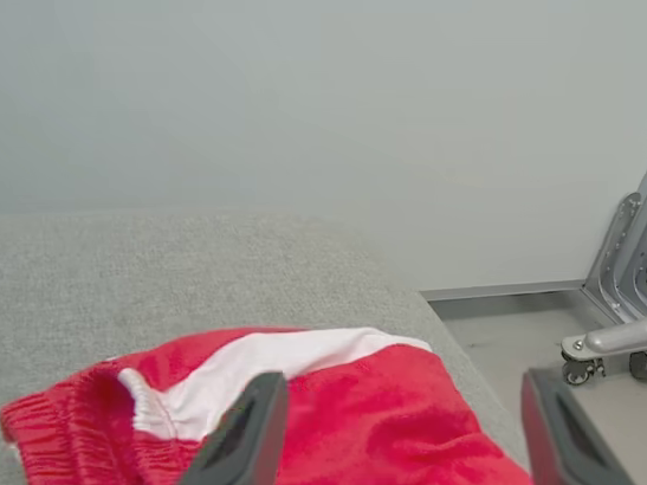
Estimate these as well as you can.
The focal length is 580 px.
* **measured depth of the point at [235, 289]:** 31.4 cm.
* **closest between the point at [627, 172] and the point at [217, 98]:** The point at [217, 98].
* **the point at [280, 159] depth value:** 69.7 cm.
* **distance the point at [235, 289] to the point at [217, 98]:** 37.7 cm.
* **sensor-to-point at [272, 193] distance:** 71.3 cm.
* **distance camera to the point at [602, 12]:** 68.7 cm.
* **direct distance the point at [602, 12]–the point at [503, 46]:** 12.7 cm.
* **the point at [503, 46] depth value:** 68.5 cm.
